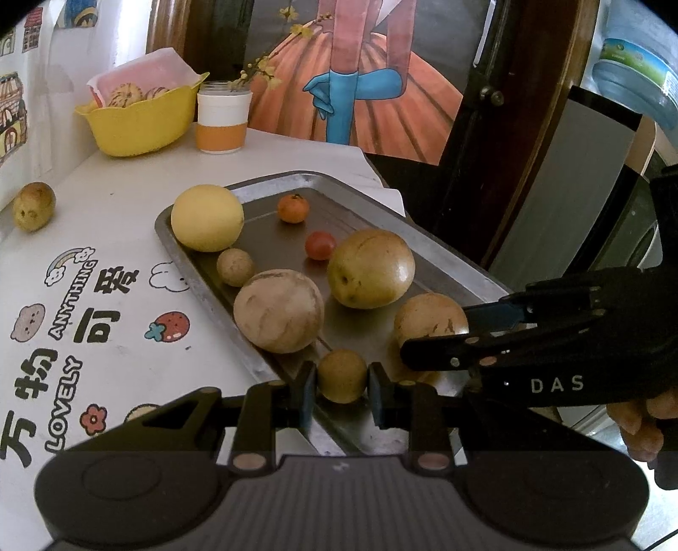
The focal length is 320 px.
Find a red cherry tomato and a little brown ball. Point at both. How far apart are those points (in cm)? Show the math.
Red cherry tomato: pixel (320, 245), depth ~ 24.5 cm
Little brown ball: pixel (235, 266), depth ~ 20.5 cm
Difference in the image plane ~ 5.9 cm
Depth difference = 24.5 - 20.5 = 4.0 cm
Total distance = sqrt(difference in the image plane**2 + depth difference**2) = sqrt(5.9**2 + 4.0**2) = 7.1 cm
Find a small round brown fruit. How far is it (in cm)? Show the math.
Location: (342, 375)
Opposite edges: (341, 349), (341, 404)
Size in pixels = 404 - 349 = 55 px
Physical size ~ 2.6 cm
Distance = focal length * physical size / size in pixels = 320 * 2.6 / 55 = 15.1 cm
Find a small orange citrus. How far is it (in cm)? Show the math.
Location: (293, 208)
Opposite edges: (277, 209), (309, 209)
Size in pixels = 309 - 277 = 32 px
Physical size ~ 2.9 cm
Distance = focal length * physical size / size in pixels = 320 * 2.9 / 32 = 29.0 cm
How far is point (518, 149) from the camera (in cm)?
68.5
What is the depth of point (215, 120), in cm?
36.9
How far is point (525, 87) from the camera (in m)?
0.61
